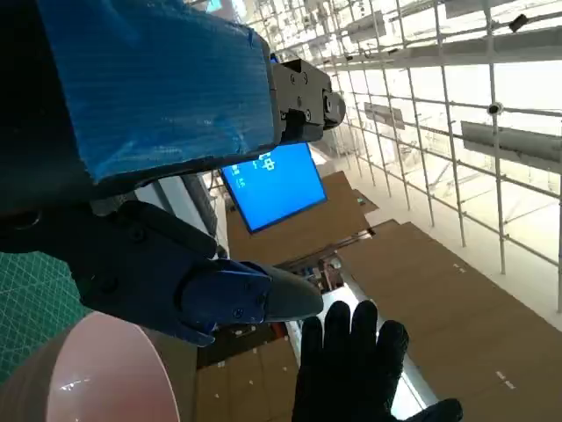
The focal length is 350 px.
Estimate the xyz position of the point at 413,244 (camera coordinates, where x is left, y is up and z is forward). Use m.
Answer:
(-1.201, -0.284, 3.097)

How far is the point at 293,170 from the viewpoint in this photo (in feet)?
4.40

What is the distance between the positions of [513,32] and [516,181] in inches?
45.62

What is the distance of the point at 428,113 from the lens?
3553 millimetres

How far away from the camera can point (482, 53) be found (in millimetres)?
2475

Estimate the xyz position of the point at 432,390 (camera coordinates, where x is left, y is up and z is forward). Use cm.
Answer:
(-84.5, -98.2, 188.9)

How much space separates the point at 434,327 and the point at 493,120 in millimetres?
1622

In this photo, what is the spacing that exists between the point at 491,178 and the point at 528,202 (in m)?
0.38

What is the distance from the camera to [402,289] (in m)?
2.64

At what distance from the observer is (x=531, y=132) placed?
91.97 inches

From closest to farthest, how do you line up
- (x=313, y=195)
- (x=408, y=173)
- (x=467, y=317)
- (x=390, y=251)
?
(x=313, y=195) → (x=467, y=317) → (x=390, y=251) → (x=408, y=173)

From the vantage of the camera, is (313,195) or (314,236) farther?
(314,236)

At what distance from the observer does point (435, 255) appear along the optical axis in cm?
288.5

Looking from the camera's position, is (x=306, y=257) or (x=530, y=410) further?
(x=306, y=257)

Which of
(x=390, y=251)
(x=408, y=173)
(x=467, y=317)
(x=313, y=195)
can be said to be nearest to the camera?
(x=313, y=195)

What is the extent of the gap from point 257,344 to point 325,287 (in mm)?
1080

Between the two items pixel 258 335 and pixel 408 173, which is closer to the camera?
pixel 258 335

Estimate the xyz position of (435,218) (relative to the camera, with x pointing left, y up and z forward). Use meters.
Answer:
(-1.814, -0.060, 3.989)

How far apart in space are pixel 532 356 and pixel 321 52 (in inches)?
183.33

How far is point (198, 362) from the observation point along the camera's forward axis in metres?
2.74

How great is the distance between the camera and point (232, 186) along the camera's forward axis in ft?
4.30

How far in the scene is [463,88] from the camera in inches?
114.89

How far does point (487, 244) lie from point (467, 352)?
5.325ft
